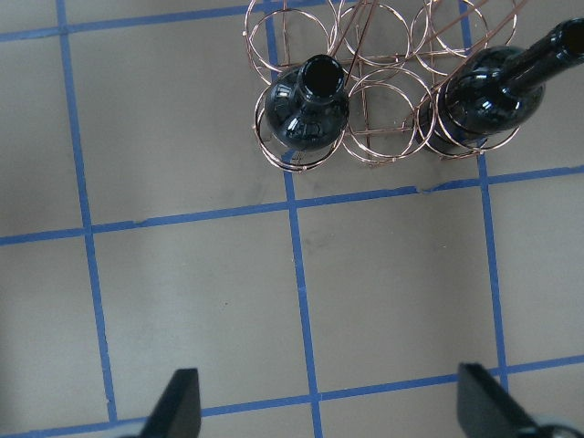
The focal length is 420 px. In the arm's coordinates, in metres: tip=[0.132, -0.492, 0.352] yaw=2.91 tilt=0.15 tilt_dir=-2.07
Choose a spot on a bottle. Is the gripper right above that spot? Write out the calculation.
Bottle: pixel (319, 123)
Where the gripper would land: (294, 275)
Offset right in the picture ~ 0.016 m
Offset up in the picture ~ 0.136 m
Picture right, in the arm's axes = (cos(yaw), sin(yaw)) = (cos(2.91), sin(2.91)) = (-0.973, 0.230)
Picture up, in the arm's axes = (-sin(yaw), cos(yaw)) = (-0.230, -0.973)
Move = offset right * picture right + offset up * picture up = 0.016 * (-0.973, 0.230) + 0.136 * (-0.230, -0.973) = (-0.047, -0.129) m
Target = tip + move = (0.132, -0.492) + (-0.047, -0.129) = (0.085, -0.621) m
Length of the move = sqrt((-0.047)**2 + (-0.129)**2) = 0.137 m
Lined up (within 0.02 m)? 0.137 >= 0.02, so no
